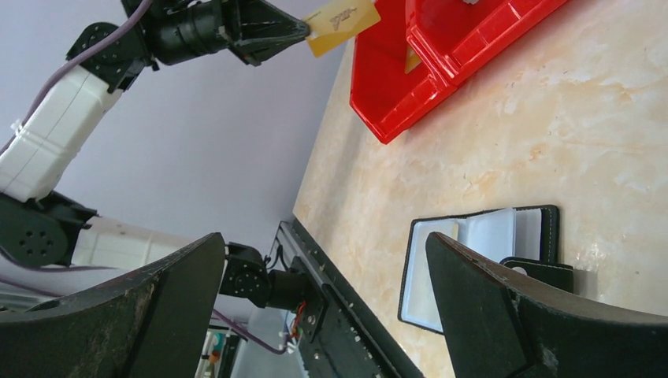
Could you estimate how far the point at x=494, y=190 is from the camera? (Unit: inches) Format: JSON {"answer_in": 11.0}
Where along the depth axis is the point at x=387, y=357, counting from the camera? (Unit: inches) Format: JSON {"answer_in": 14.0}
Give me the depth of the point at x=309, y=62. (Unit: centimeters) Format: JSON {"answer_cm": 82.4}
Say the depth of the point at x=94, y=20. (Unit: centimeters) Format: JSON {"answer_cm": 67.1}
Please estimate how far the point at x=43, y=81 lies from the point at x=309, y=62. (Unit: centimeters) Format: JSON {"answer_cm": 54.4}
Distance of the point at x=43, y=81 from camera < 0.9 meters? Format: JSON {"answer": true}
